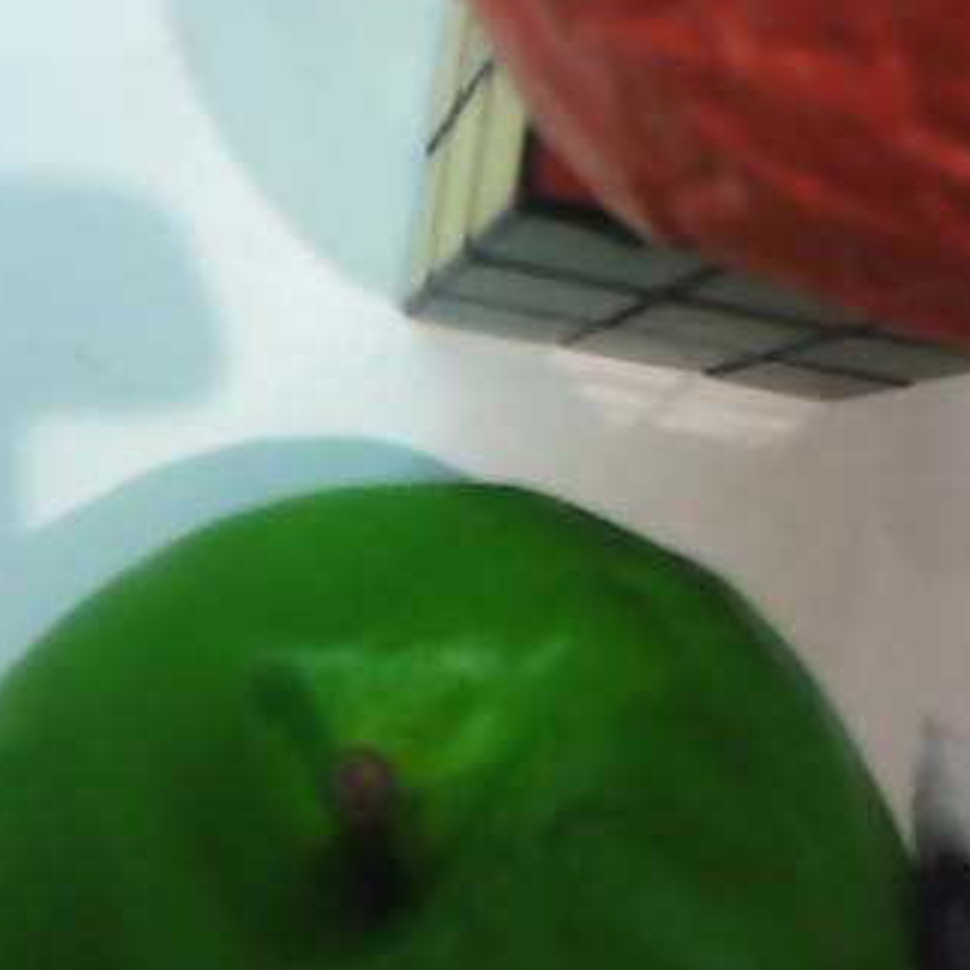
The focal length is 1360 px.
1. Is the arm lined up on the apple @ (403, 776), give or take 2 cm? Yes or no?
yes
